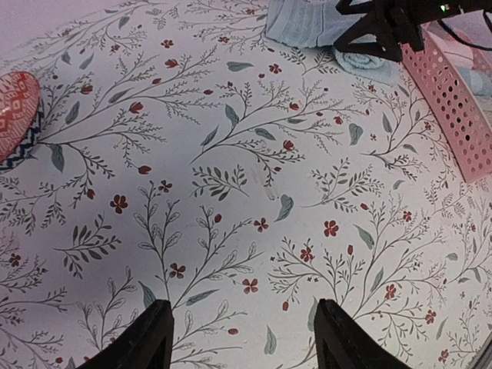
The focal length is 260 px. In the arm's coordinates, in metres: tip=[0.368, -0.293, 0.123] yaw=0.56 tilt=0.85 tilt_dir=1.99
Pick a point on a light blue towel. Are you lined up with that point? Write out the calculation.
Light blue towel: at (374, 68)
Where the gripper would land, going straight down: (221, 298)
Error right in the image ≈ 0.208 m
Error up in the image ≈ 0.288 m
Image right, in the arm's axes = (cos(yaw), sin(yaw)) = (cos(0.56), sin(0.56)) = (0.847, 0.531)
Image up, in the arm's axes = (-sin(yaw), cos(yaw)) = (-0.531, 0.847)
Move = error right × image right + error up × image up = 0.208 × (0.847, 0.531) + 0.288 × (-0.531, 0.847) = (0.023, 0.354) m
Goal = tip + move = (0.368, -0.293) + (0.023, 0.354) = (0.391, 0.061) m
Distance to move = √(0.023² + 0.354²) = 0.355 m
Lined up (within 0.02 m)? 0.355 ≥ 0.02, so no
